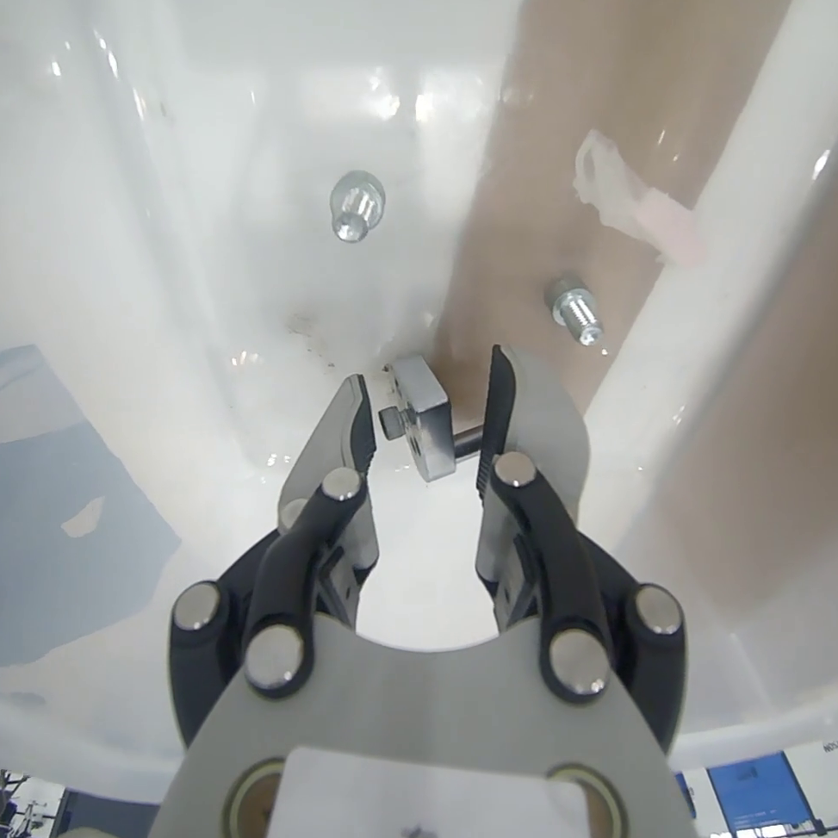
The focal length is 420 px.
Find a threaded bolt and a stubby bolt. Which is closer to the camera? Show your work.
Threaded bolt: pixel (573, 306), depth ≈ 12.0 cm
Stubby bolt: pixel (356, 205), depth ≈ 9.9 cm
Compare the depths: 9.9 < 12.0
Closer to the camera: stubby bolt
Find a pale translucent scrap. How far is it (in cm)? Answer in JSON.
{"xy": [633, 201], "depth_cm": 10.5}
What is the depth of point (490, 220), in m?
0.10
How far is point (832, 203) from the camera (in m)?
0.11
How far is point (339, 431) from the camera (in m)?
0.10
